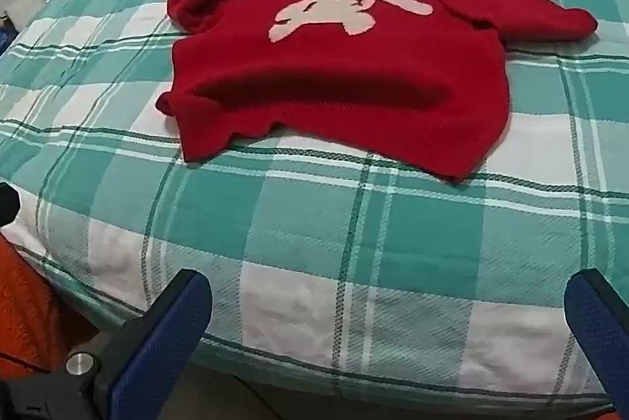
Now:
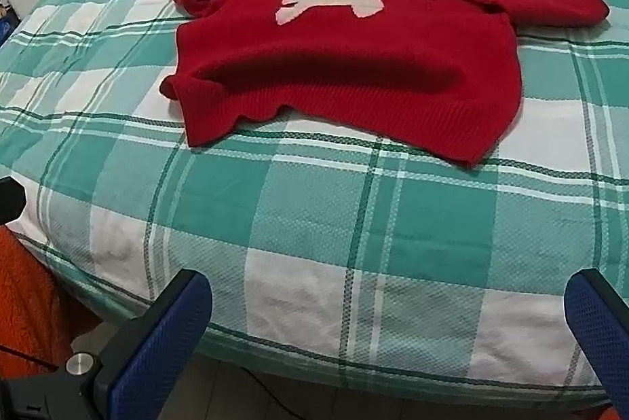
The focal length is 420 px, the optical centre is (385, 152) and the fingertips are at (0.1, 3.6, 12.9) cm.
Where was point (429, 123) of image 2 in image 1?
[418, 139]
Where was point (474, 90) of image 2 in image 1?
[463, 106]
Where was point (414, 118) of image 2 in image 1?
[404, 134]
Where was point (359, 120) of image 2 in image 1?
[351, 136]
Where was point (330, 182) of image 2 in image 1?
[322, 197]
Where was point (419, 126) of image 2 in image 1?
[409, 142]
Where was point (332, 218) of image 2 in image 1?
[324, 232]
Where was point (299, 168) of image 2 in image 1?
[292, 183]
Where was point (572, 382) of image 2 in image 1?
[561, 390]
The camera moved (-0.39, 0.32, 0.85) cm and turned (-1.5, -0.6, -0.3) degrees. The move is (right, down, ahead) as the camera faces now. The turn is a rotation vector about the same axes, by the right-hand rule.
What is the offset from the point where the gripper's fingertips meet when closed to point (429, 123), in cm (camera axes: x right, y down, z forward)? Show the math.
Same point in image 1: (418, 139)
Lens distortion: small
With the camera's turn undone = (418, 139) rotated by (1.5, 0.6, 0.3) degrees = (423, 128)
Parallax in x = 423 - 429 = -6 px, too small to triangulate
Depth: about 32.8 cm
Right of the camera = (x - centre x) * depth / focal length = (429 - 385) * 32.8 / 420 = 3.4 cm
Down from the camera = (y - centre y) * depth / focal length = (123 - 152) * 32.8 / 420 = -2.3 cm
From the fingertips = (right, down, depth) - fingertips = (3.4, -2.3, 32.8) - (0.1, 3.6, 12.9) = (3.3, -5.9, 19.9) cm
Between the fingers? no
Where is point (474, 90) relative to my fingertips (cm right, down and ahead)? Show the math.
Same point in image 1: (463, 106)
Lens distortion: small
With the camera's turn undone = (463, 106) rotated by (1.5, 0.6, 0.3) degrees = (468, 95)
Parallax in x = 468 - 474 = -6 px, too small to triangulate
Depth: about 34.0 cm
Right of the camera: about 7.4 cm
Down from the camera: about -5.1 cm
From the fingertips = (right, down, depth) - fingertips = (7.4, -5.1, 34.0) - (0.1, 3.6, 12.9) = (7.3, -8.7, 21.1) cm
Between the fingers? no
